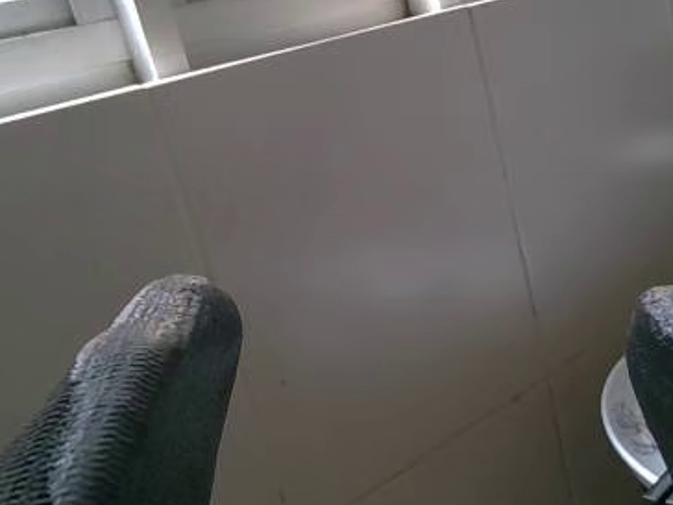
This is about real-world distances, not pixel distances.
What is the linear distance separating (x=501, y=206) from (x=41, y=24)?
27.2 cm

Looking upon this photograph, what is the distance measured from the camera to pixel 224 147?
0.349 metres

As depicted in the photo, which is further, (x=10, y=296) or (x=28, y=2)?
(x=28, y=2)

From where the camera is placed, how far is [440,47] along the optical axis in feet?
1.353

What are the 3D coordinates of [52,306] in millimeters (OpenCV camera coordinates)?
(-116, 22, 316)

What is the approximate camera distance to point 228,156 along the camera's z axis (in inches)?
13.82

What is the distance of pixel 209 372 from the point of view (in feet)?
0.285

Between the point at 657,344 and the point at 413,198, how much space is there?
322 millimetres

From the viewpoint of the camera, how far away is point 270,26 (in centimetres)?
44.8

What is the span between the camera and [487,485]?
0.465 metres

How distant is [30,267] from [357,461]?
19.9 cm

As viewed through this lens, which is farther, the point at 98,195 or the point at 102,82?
the point at 102,82

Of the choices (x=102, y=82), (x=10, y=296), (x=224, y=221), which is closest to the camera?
(x=10, y=296)

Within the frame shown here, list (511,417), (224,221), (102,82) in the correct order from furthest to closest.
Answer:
(511,417), (102,82), (224,221)

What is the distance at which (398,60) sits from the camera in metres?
0.397

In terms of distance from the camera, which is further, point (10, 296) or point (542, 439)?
point (542, 439)

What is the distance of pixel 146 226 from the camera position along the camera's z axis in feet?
1.096

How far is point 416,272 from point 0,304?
0.690 ft

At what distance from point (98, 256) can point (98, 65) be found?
0.125m

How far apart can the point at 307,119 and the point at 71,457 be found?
0.319m

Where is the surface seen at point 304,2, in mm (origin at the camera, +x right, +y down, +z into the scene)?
(-20, -153, 458)

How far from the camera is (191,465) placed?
3.13 inches

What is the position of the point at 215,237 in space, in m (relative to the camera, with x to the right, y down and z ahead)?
(-0.056, -0.007, 0.352)
